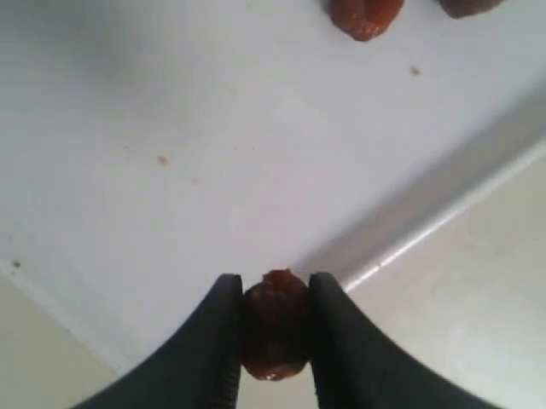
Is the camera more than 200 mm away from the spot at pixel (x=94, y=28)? No.
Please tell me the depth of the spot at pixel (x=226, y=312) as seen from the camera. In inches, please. About 3.7 in.
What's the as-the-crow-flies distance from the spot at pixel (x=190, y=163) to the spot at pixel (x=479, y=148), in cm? About 11.7 cm.
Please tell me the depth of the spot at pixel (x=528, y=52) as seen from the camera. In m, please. About 0.163 m.
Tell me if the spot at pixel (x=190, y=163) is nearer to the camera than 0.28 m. Yes.
